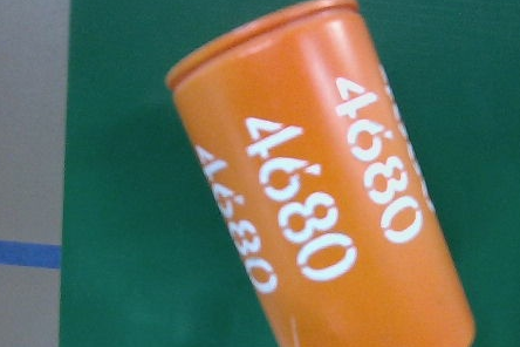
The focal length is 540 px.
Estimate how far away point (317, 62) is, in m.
0.110
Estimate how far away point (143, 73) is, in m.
0.141
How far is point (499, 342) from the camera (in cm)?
15.3
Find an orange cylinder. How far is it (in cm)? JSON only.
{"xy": [285, 102], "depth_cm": 11.0}
